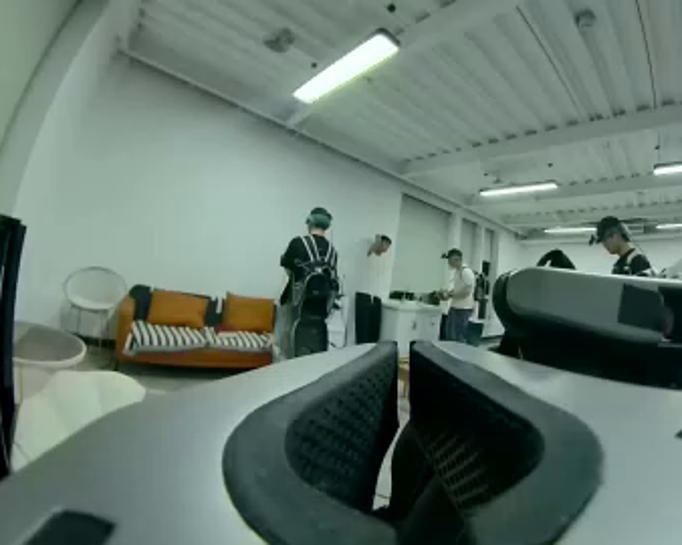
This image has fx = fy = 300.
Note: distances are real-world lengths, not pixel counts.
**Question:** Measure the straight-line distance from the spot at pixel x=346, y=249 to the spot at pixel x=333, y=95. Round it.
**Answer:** 7 feet.

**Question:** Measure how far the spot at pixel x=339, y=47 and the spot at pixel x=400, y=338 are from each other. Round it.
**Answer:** 12 feet.

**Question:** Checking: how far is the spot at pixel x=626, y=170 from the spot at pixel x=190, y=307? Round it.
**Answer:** 18 feet.

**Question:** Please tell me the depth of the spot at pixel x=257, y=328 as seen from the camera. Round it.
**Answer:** 11 feet.

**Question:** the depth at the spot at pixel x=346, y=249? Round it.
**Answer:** 14 feet.

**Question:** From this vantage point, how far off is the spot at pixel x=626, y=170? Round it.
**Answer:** 10 feet.

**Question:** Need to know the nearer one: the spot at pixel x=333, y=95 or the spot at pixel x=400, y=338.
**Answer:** The spot at pixel x=333, y=95.

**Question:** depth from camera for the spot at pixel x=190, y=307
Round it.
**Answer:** 10 feet.

